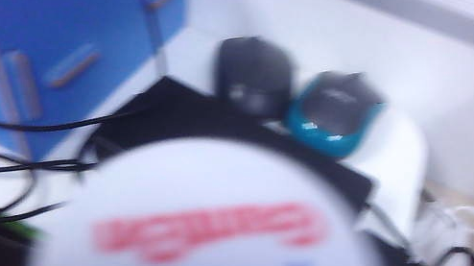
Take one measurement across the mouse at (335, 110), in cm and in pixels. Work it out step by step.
Actual size ≈ 5.2 cm
Endpoints: (304, 90), (366, 130)
Apparent size = sqrt((366 - 304)^2 + (130 - 90)^2) = 74 px
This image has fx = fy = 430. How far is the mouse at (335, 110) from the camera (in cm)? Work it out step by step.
Depth = focal length * actual size / apparent size = 430 * 5.2 / 74 = 30.2 cm
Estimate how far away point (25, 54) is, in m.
0.22
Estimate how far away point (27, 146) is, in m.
0.26
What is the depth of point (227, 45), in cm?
34.9
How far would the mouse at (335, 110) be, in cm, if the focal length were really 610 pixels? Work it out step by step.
Depth = focal length * actual size / apparent size = 610 * 5.2 / 74 = 42.9 cm
